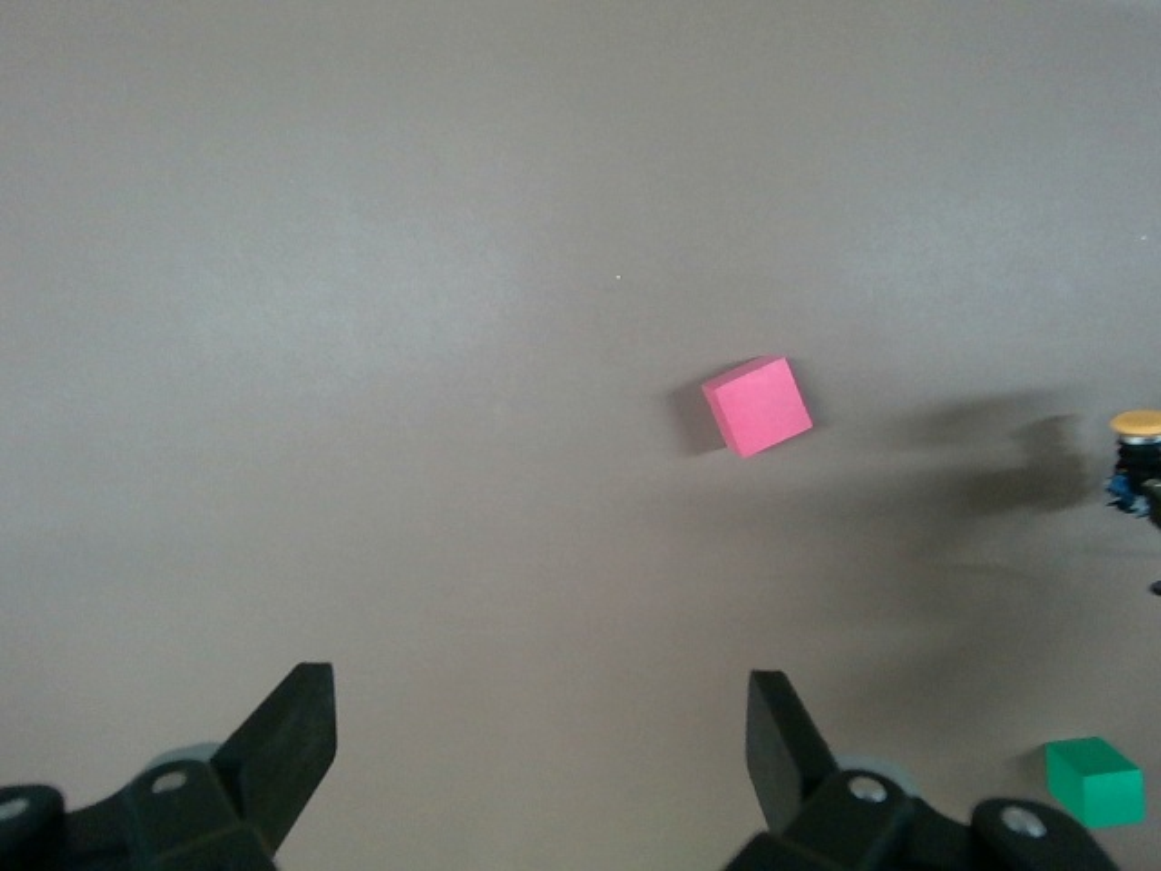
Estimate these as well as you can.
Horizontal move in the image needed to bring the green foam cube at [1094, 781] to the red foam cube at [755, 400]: left.
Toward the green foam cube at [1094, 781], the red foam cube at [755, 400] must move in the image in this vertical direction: down.
